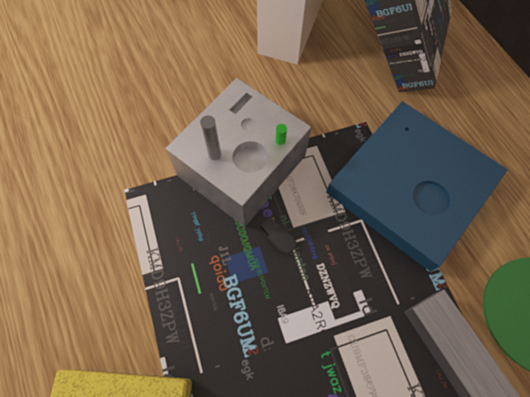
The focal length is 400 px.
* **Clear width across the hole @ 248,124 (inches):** 0.5
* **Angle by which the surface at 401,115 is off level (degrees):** 0
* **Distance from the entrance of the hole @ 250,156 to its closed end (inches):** 0.4
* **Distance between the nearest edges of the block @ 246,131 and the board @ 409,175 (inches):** 1.4
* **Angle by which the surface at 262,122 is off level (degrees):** 0
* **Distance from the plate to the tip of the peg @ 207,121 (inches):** 1.8
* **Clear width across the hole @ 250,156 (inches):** 1.1
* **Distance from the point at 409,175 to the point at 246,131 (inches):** 5.7
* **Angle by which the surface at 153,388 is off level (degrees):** 0
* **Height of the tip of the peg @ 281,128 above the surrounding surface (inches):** 0.7
